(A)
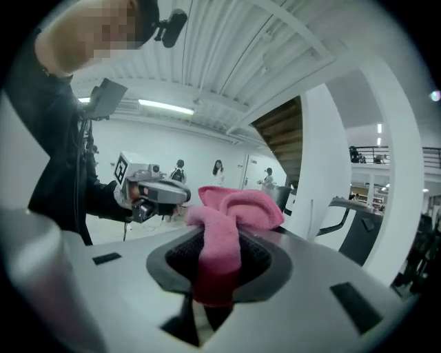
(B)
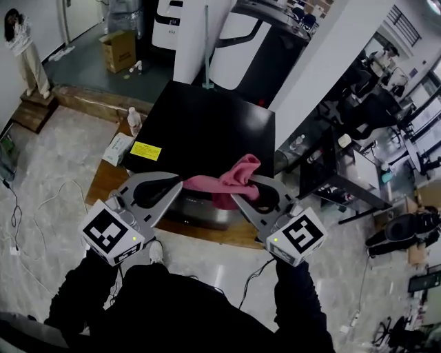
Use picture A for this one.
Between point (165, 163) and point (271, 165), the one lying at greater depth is point (271, 165).
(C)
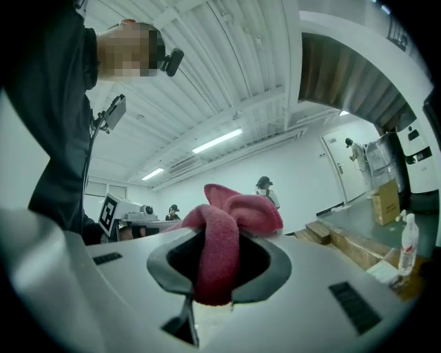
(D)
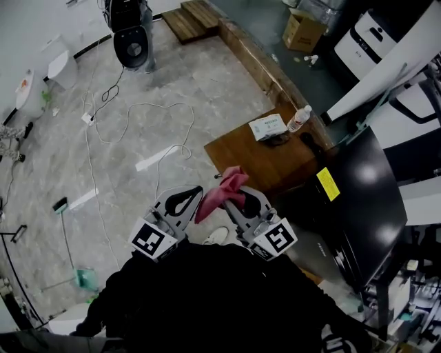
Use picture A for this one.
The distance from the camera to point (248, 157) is 4.0m.
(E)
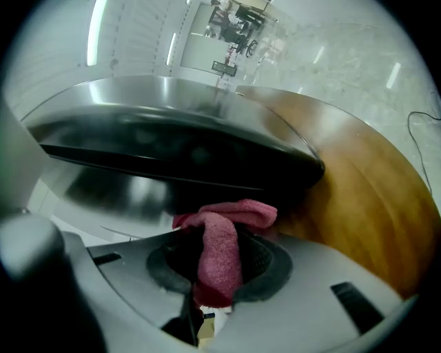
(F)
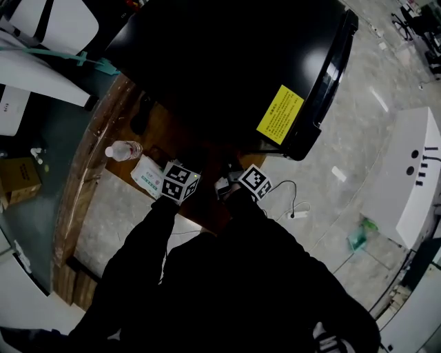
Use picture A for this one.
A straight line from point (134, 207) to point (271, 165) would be 4.8m long.
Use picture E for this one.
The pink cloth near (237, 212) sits 0.1m from the camera.
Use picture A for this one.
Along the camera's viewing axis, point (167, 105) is 1.8m out.
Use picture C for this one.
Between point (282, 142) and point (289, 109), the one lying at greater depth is point (282, 142).
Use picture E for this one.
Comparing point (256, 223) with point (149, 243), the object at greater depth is point (256, 223).
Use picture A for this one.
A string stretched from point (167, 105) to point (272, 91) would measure 1.9m.
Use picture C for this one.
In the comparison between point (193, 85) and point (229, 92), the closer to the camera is point (193, 85).
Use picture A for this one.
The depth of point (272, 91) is 1.2m.
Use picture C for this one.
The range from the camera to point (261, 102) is 1.6m.
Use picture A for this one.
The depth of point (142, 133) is 2.7m.
